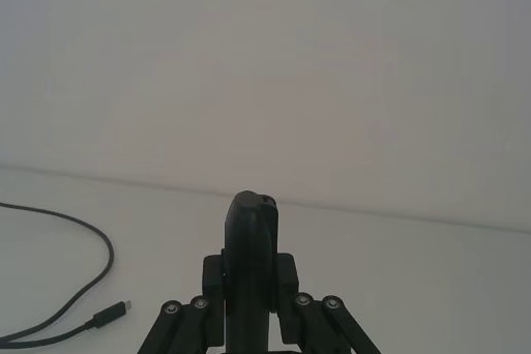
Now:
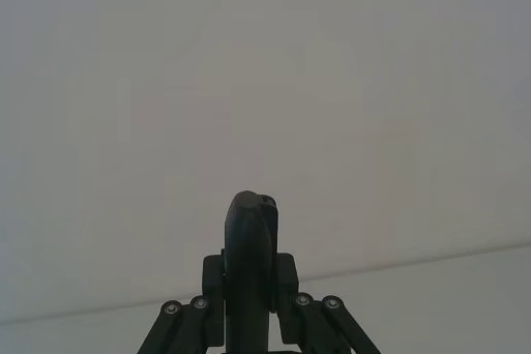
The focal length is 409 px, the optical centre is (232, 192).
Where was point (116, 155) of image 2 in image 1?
[66, 11]
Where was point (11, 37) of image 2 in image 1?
out of view
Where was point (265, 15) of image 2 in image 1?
out of view
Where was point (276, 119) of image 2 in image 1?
[220, 29]
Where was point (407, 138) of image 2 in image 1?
[320, 87]
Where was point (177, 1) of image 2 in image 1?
out of view
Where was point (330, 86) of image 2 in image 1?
[274, 16]
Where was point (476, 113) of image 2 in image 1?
[380, 85]
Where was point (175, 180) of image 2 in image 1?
[113, 55]
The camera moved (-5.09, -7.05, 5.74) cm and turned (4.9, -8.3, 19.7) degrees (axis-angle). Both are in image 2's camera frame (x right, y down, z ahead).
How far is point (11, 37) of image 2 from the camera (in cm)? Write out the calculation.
Same point in image 1: out of view, so can't triangulate
Depth by eye ≈ 48.3 cm
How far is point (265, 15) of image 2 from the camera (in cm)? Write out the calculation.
Same point in image 1: out of view, so can't triangulate
Depth by eye ≈ 41.1 cm
